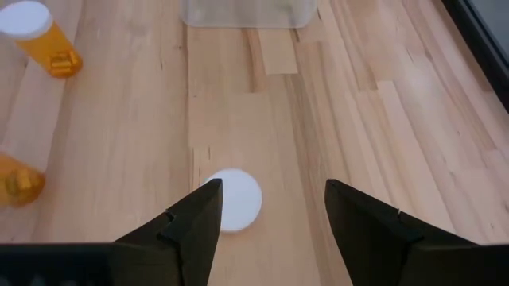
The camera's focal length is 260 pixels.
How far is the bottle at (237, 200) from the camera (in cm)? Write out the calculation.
Actual size ≈ 4.4 cm
Edges: (227, 168), (246, 226)
Apparent size = sqrt((246 - 227)^2 + (226 - 168)^2) = 61 px
Distance = focal length * actual size / apparent size = 260 * 4.4 / 61 = 18.8 cm
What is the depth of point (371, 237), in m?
0.07
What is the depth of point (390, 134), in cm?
29.2
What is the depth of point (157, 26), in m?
0.33
